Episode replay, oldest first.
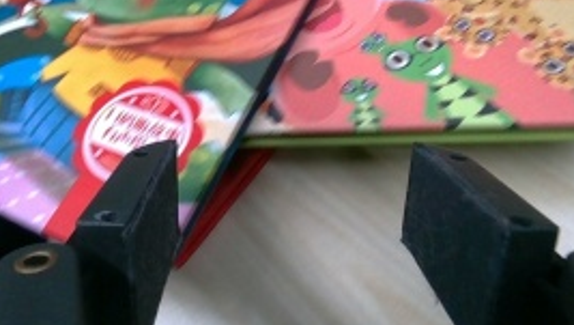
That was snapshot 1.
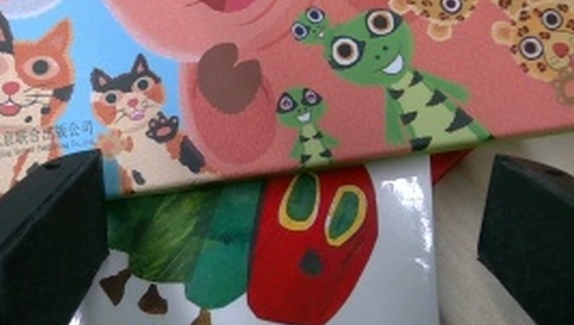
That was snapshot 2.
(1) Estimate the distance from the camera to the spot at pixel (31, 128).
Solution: 8.2 cm.
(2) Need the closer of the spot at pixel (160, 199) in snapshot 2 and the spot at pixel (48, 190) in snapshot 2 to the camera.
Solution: The spot at pixel (48, 190) in snapshot 2.
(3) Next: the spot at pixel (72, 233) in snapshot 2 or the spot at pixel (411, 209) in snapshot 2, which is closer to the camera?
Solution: The spot at pixel (72, 233) in snapshot 2.
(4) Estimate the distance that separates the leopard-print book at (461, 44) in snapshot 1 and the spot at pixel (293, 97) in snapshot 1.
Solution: 5.3 cm.
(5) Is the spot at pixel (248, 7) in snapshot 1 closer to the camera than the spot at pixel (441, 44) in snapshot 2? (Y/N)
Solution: N.
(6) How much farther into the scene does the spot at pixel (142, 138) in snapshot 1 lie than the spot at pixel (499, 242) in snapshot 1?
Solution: 3.9 cm.
